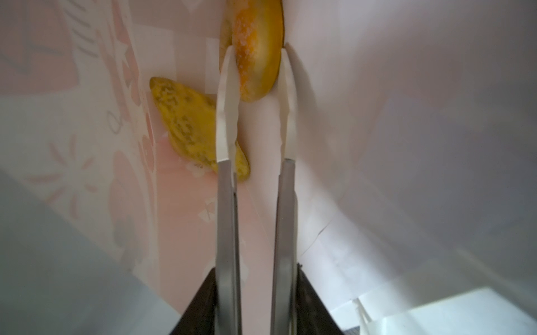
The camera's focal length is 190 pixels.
Would the hand remain short of the yellow pastry seen at x=192, y=127 following a 34 cm forward move along its axis? Return a boolean.
Answer: false
tcp to the sugared doughnut seen at x=255, y=43 along the approach axis, how far
Measure in centimeters.
Answer: roughly 8.6 cm
Which way must you shift to be aligned with the yellow pastry seen at x=192, y=127: left or right?
Answer: left
Say whether I should move up or down, in my camera's view, to point at the sugared doughnut seen at x=255, y=43.
Answer: up
